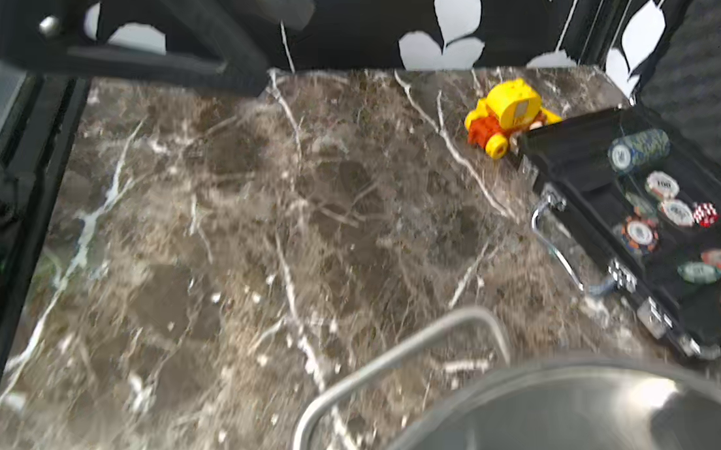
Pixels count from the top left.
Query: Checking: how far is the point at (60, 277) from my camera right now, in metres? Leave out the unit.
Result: 0.414
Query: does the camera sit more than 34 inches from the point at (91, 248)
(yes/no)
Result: No.
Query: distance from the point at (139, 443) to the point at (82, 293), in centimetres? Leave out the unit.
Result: 13.3
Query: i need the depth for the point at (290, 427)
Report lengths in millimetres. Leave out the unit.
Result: 330
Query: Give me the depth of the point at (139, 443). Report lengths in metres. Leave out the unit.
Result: 0.330
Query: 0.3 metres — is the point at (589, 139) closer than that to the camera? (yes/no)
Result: No.
